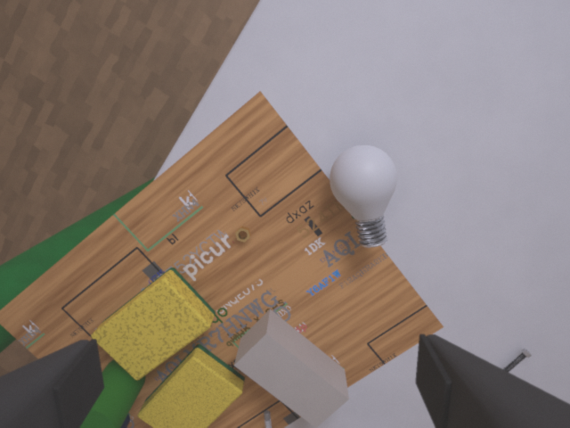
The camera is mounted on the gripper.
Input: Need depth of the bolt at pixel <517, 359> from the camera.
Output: ~42.5 cm
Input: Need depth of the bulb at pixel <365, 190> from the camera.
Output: ~32.9 cm
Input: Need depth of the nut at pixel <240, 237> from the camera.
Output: ~40.1 cm
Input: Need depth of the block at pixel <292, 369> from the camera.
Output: ~39.1 cm
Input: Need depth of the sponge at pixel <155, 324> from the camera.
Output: ~40.1 cm
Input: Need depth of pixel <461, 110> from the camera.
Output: ~36.4 cm
